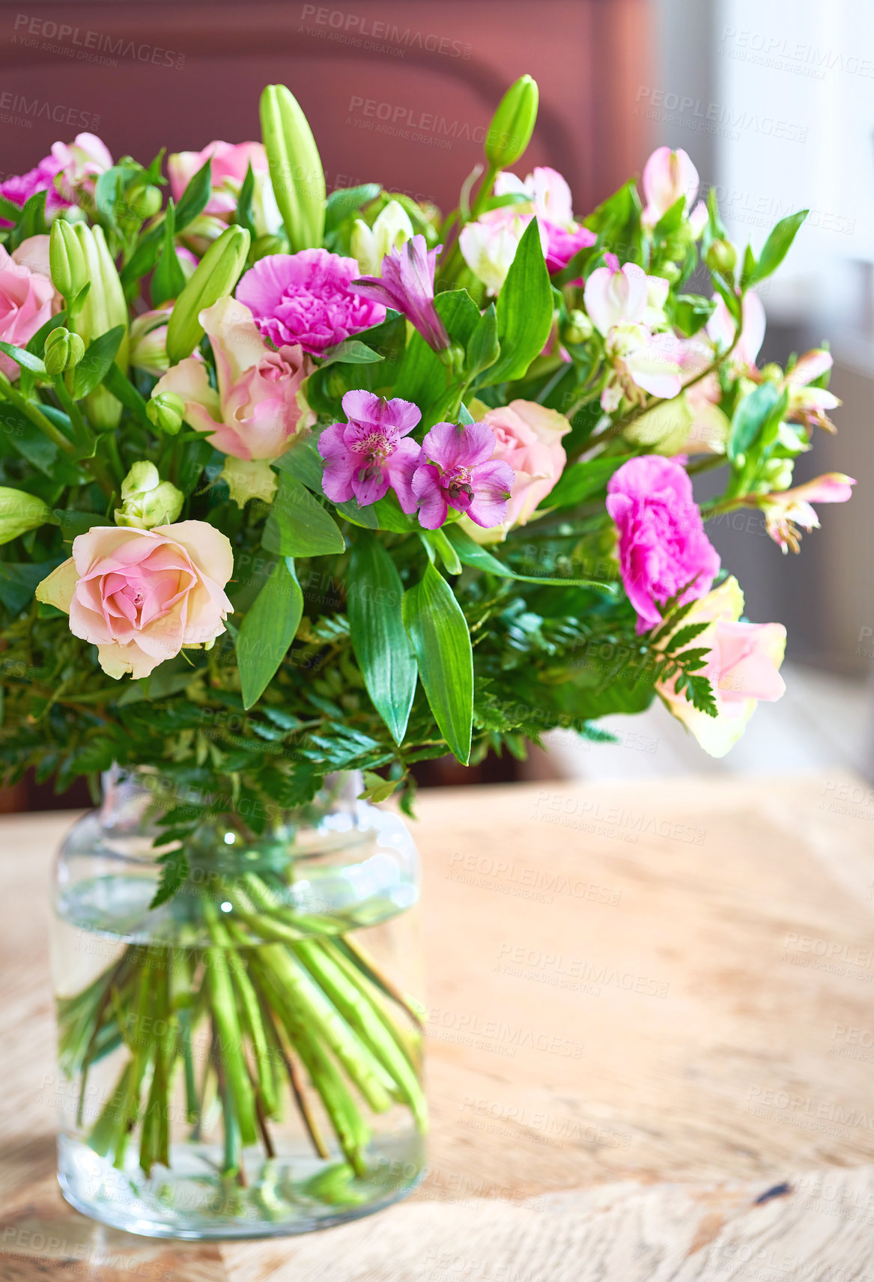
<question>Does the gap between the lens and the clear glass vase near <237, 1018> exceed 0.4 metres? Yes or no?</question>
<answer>yes</answer>
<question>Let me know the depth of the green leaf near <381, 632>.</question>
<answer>0.746 metres</answer>
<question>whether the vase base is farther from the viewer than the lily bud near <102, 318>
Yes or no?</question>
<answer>yes</answer>
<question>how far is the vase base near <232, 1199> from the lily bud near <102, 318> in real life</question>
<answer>0.415 metres</answer>
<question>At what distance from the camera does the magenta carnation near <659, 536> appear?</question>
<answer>0.767 metres</answer>
